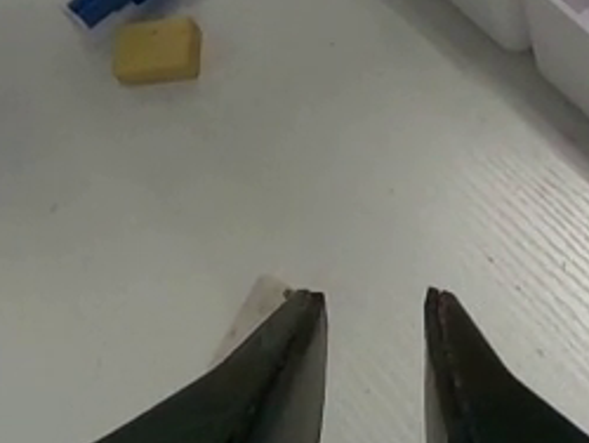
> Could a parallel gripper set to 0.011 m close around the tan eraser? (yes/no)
no
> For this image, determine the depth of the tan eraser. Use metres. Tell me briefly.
Estimated at 0.364 m.
